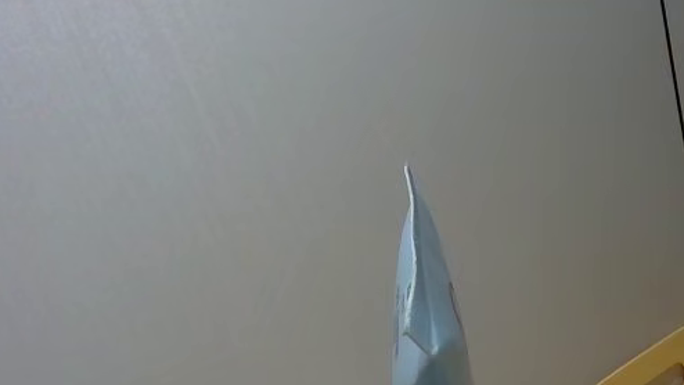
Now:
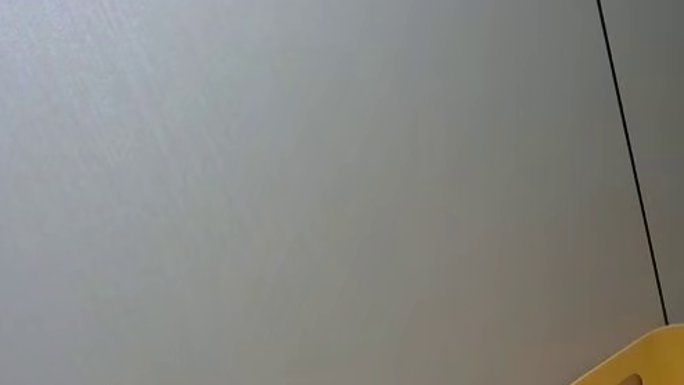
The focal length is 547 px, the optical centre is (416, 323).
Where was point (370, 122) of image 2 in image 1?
[414, 90]
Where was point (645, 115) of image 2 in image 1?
out of view
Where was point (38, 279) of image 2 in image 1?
[65, 252]
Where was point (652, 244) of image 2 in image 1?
out of view
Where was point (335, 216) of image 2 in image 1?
[376, 190]
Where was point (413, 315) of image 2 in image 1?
[455, 297]
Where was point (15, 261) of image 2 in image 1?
[42, 232]
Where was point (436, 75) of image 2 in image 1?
[484, 41]
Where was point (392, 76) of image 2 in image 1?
[438, 41]
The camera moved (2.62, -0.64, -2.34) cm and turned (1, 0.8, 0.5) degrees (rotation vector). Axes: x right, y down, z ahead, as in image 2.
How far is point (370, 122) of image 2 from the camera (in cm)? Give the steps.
In image 1: (414, 90)
Lens distortion: small
With the camera's turn undone = (414, 90) rotated by (-1, -0.8, -0.5) degrees = (404, 101)
Shift in x = 404 − 370 = 34 px
Pixels from centre = 404 − 416 = -12 px
Depth = (focal length × move right − pixels from centre × move ahead) ÷ shift = (547 × 2.62 − (-12) × (-2.34)) ÷ 34 = (1433.14 − 28.08) ÷ 34 = 1405.06 ÷ 34 = 41.3 cm
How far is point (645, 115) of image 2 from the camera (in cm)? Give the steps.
In image 1: out of view, so can't triangulate
Depth ≈ 52.8 cm
